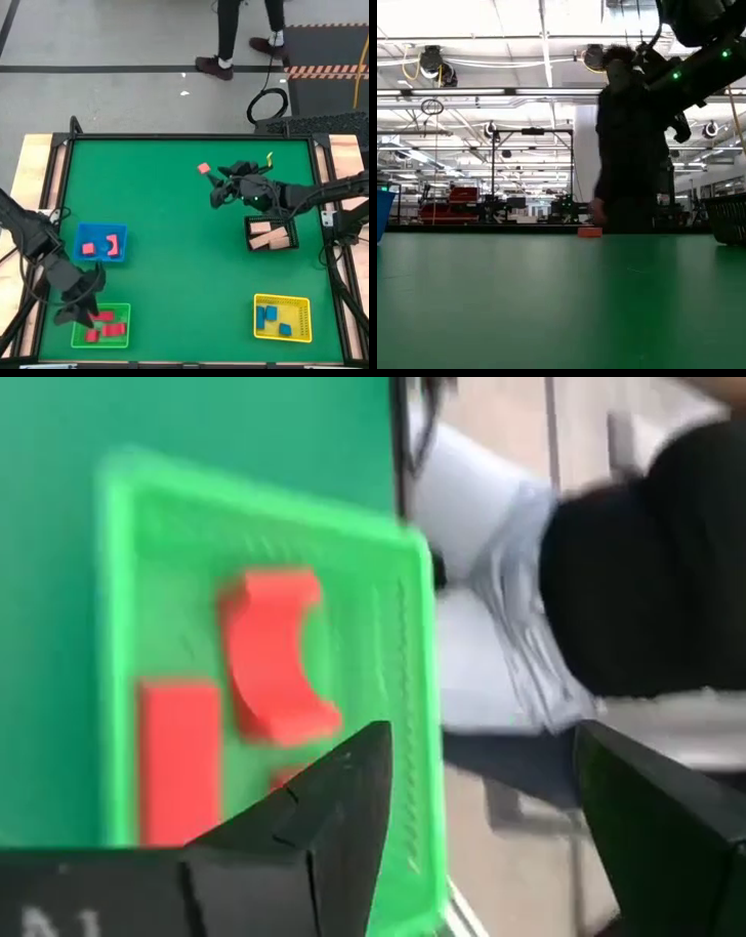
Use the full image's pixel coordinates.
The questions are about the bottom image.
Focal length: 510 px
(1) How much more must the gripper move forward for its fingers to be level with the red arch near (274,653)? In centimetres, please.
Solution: Around 7.6 cm to go.
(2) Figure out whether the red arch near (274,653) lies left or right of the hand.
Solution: Should be left.
